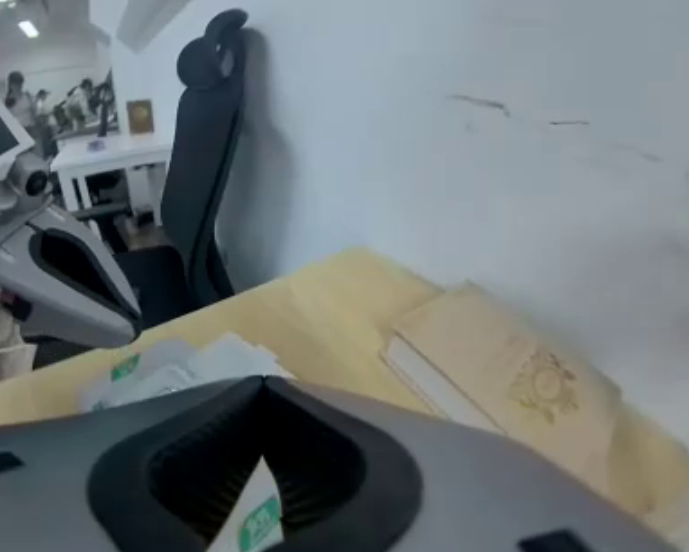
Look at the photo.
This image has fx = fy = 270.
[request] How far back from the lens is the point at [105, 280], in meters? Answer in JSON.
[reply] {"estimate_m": 0.138}
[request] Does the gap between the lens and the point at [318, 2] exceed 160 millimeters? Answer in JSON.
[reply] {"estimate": true}
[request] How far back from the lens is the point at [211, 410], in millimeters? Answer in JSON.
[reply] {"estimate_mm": 80}
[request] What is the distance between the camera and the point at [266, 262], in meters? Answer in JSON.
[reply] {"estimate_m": 0.780}
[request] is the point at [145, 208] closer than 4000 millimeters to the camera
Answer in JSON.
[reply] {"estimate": true}
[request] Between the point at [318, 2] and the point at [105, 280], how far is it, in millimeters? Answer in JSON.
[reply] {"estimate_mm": 540}
